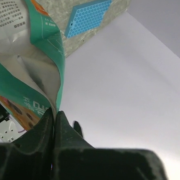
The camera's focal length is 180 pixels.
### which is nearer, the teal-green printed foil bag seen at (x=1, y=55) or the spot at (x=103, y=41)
teal-green printed foil bag seen at (x=1, y=55)

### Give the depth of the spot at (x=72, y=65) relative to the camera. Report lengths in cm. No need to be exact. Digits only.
90

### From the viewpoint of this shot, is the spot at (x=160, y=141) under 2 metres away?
Yes.

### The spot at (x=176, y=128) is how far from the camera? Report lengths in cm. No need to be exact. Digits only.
84

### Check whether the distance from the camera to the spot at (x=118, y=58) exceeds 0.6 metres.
Yes.

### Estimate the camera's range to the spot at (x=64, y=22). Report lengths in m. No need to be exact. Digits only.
0.62

